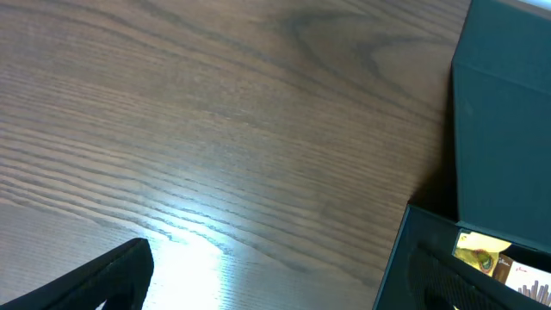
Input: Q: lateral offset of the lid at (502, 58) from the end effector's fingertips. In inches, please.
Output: right by 9.9
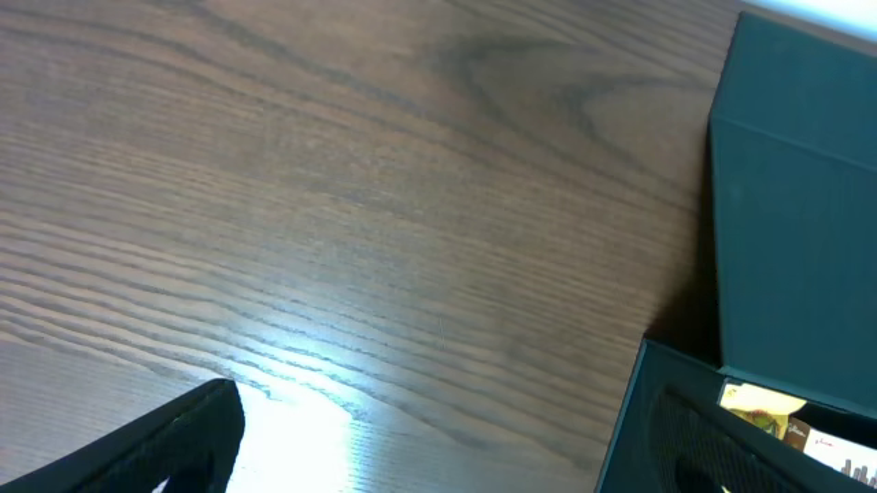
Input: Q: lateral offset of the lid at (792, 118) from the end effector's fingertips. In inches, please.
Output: right by 9.9
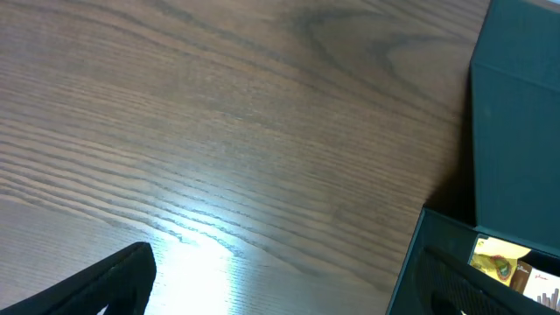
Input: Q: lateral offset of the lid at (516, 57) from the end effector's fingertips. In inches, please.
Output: right by 9.9
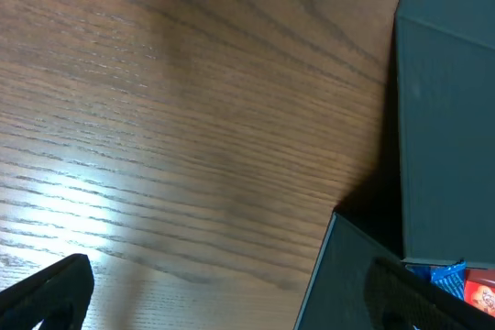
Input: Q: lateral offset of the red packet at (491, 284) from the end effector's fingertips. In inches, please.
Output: right by 8.6
